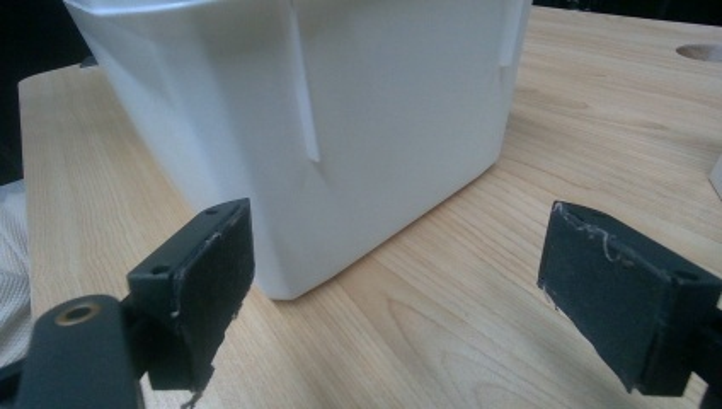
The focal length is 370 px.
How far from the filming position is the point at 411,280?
163 millimetres

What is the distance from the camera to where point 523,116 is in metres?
0.268

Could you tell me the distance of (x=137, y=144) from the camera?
28.7 cm

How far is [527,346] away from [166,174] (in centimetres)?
23.1

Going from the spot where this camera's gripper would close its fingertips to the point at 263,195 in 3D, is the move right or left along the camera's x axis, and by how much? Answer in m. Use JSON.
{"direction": "left", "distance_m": 0.039}

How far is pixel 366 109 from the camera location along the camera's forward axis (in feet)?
0.416

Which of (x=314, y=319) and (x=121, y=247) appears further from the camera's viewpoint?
(x=121, y=247)

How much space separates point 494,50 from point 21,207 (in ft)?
1.231

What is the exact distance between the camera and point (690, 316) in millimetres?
61

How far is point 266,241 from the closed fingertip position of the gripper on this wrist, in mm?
44

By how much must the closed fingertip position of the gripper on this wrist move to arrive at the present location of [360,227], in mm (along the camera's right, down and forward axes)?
(-9, 3, 44)

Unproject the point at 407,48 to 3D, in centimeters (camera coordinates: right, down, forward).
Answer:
(1.6, -5.3, 12.5)

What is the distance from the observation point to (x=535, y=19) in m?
0.457

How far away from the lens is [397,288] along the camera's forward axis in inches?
6.28

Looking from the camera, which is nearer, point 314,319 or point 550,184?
point 314,319

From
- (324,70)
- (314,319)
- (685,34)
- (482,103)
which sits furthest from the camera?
(685,34)

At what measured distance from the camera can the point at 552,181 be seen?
20.7 cm

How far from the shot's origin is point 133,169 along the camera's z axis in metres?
0.258

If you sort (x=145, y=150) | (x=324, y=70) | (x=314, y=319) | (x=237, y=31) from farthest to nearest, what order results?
(x=145, y=150) > (x=314, y=319) > (x=324, y=70) > (x=237, y=31)

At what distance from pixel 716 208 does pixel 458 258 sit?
13.1 centimetres

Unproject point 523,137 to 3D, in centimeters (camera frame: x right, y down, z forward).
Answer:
(10.9, -4.5, 24.6)

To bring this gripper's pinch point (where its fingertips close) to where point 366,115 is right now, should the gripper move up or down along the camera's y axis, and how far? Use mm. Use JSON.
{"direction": "up", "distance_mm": 37}

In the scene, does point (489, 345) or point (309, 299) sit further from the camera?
point (309, 299)

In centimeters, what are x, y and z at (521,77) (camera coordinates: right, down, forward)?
(14.2, -11.1, 32.4)

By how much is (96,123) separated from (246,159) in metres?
0.303

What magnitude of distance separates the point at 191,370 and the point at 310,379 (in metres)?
0.076

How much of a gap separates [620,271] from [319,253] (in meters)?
0.101
